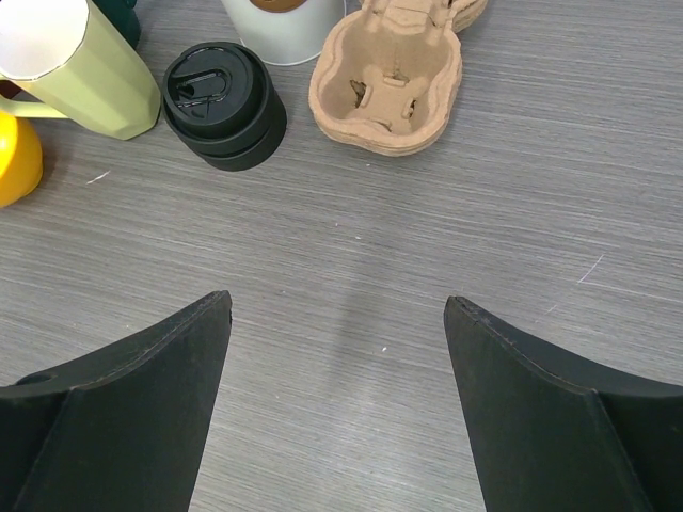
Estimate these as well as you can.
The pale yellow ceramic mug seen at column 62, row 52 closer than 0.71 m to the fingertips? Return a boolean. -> true
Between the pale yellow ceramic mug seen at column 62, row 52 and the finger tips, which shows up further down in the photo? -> the finger tips
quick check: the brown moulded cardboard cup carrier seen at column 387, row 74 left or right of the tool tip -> right
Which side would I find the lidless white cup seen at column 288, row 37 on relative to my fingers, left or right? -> left
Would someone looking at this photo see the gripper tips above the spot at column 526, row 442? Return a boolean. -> true
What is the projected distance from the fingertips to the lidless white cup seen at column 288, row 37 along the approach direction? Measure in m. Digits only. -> 0.29
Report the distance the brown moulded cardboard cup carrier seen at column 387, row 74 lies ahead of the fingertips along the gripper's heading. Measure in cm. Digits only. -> 25
